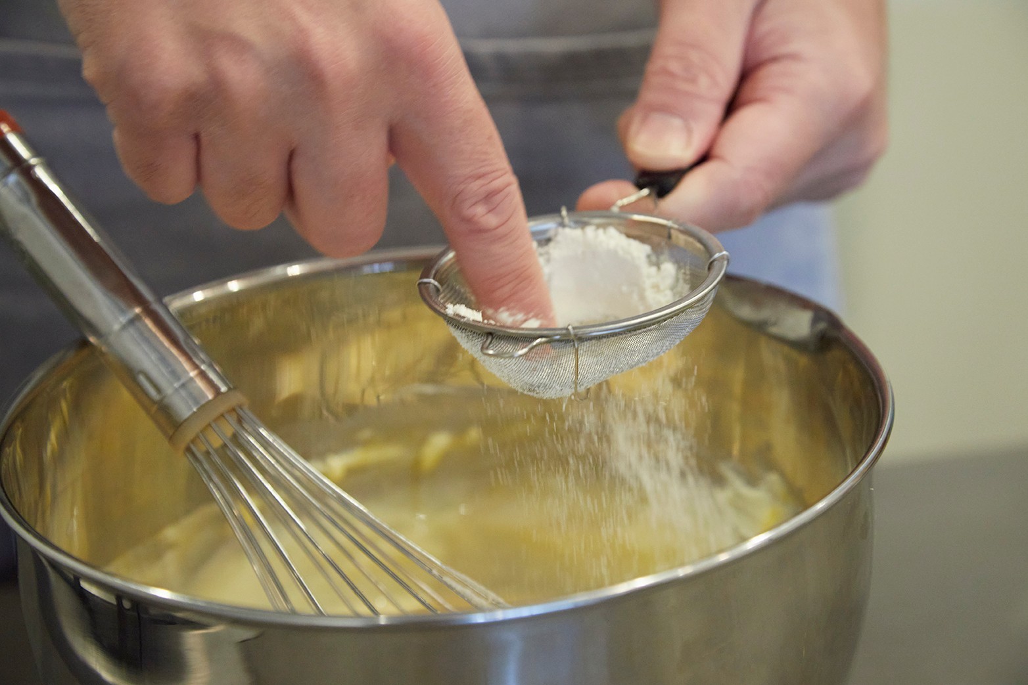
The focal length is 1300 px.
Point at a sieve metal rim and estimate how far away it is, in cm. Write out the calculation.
Location: (605, 327)
Edges: (426, 302), (725, 259)
Apparent span = sqrt((725 - 426)^2 + (302 - 259)^2) = 302 px
Physical span: about 7.5 cm
Depth = focal length * physical span / apparent span = 1300 * 7.5 / 302 = 32.3 cm
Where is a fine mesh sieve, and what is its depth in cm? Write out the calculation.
Location: (593, 340)
Edges: (461, 343), (723, 275)
Apparent span = sqrt((723 - 461)^2 + (343 - 275)^2) = 271 px
Physical span: about 6.7 cm
Depth = focal length * physical span / apparent span = 1300 * 6.7 / 271 = 32.1 cm
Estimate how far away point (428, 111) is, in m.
0.278
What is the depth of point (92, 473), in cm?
33.5
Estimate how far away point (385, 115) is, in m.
0.280
